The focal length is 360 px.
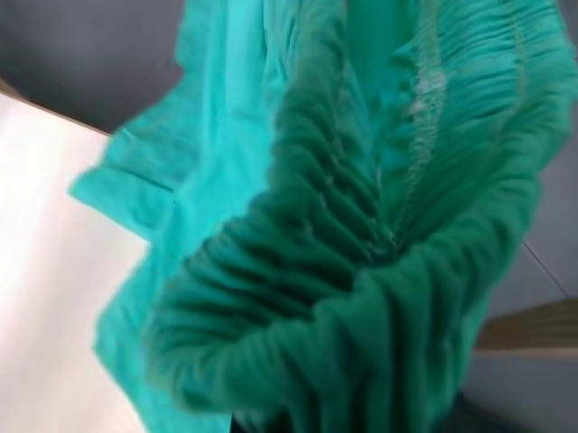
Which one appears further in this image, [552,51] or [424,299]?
[552,51]

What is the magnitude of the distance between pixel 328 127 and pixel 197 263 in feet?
0.15

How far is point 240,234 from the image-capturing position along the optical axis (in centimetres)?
8.1

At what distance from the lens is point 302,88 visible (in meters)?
0.09

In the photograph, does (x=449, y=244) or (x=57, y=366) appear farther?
(x=57, y=366)

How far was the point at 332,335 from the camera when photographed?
68 mm

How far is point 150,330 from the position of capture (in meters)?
0.08

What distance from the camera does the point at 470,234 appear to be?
3.11 inches

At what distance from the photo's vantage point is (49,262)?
33.6cm

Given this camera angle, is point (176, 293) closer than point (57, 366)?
Yes

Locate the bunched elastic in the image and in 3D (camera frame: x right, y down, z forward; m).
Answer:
(360,253), at (0.019, 0.009, 0.089)

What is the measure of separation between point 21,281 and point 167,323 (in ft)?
1.11

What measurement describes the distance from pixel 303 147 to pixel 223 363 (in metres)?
0.05

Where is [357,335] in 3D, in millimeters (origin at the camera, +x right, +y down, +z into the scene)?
(14, 23, 68)

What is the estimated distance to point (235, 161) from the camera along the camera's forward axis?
0.20 metres

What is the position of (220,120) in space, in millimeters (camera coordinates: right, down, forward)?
(-38, -57, 212)

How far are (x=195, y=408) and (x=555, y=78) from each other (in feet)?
0.40

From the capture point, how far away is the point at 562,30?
0.335 ft
